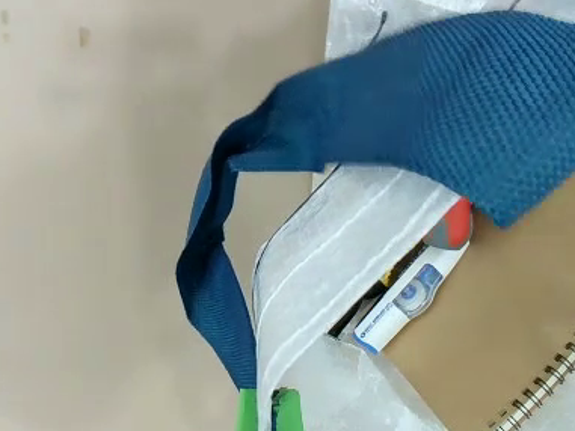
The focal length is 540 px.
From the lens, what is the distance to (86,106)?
249 millimetres

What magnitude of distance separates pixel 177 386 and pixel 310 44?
195mm

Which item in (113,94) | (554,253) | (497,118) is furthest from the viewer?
(113,94)

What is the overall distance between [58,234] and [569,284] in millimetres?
233

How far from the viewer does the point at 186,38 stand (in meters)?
0.249

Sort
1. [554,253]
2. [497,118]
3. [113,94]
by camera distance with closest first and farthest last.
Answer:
[497,118] → [554,253] → [113,94]

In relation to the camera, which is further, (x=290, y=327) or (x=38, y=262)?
(x=38, y=262)

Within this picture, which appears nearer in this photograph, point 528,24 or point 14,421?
point 528,24

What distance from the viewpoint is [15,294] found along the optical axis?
0.860 feet

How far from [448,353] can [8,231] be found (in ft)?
0.714

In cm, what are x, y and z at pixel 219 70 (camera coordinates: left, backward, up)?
(3.2, -25.5, 7.1)

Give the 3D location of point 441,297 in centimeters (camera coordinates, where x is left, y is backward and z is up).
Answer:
(-6.1, -20.9, -3.2)

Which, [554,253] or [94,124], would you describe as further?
[94,124]

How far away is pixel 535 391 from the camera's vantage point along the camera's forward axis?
16.7 cm

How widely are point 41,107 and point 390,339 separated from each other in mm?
195

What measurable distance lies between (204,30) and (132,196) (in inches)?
3.47

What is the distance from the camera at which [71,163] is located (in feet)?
0.831

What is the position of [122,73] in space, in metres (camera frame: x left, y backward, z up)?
(0.078, -0.248, 0.070)

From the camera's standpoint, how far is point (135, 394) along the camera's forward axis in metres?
0.285

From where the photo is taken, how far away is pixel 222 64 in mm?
255

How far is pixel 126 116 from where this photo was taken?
25.3cm

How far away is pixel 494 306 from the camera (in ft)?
0.628

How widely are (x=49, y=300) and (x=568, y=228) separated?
24.7cm
